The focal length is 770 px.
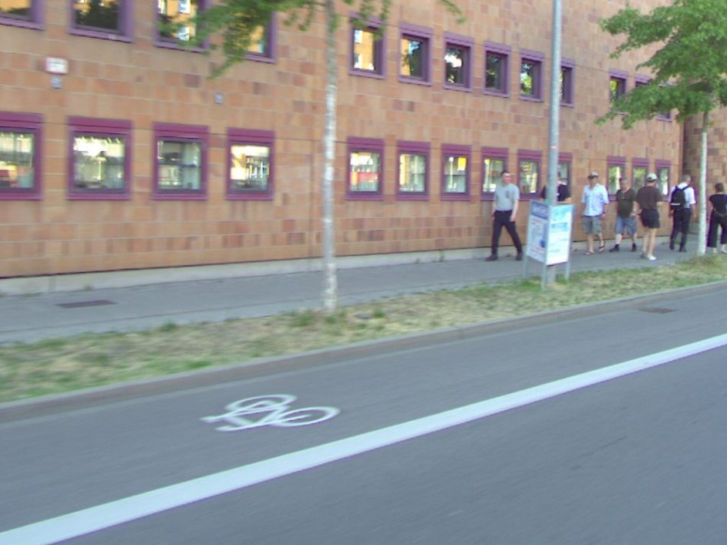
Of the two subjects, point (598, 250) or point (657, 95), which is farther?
point (598, 250)

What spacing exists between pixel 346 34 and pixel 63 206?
17.9ft

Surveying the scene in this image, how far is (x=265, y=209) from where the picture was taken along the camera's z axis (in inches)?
451

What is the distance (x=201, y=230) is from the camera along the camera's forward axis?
35.1 feet

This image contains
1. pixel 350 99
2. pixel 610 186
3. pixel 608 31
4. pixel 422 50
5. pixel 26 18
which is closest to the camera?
pixel 26 18

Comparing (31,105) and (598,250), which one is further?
(598,250)

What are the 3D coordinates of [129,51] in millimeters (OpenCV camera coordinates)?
(-3062, -2779, 9598)

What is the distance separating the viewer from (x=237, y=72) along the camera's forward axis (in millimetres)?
10837

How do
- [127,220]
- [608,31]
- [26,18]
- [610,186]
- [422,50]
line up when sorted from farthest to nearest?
[608,31]
[610,186]
[422,50]
[127,220]
[26,18]

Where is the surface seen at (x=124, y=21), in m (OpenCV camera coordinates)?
(-3.16, -3.17, 9.63)

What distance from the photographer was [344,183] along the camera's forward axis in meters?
12.5

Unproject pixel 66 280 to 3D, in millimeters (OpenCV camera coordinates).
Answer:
(-3730, 116, 9393)

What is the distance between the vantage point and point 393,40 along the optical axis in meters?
12.9

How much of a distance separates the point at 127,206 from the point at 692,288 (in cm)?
887

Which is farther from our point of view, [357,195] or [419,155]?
[419,155]

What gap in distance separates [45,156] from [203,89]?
2.48m

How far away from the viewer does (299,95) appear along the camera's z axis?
11.7m

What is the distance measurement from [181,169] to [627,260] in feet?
29.3

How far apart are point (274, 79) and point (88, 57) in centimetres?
299

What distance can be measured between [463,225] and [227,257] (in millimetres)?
5438

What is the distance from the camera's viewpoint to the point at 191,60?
33.7 feet

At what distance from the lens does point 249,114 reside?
36.3 ft

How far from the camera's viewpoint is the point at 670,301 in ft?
37.8
